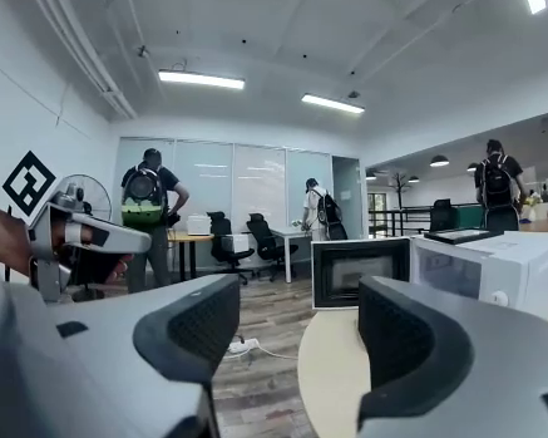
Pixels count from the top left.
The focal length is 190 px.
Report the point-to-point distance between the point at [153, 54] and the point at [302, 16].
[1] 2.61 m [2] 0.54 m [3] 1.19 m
1
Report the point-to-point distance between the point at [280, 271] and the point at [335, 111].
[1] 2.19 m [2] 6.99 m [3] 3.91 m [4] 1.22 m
3
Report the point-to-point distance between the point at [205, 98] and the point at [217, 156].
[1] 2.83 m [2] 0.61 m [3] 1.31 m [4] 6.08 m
3
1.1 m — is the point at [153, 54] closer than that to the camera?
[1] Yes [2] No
2
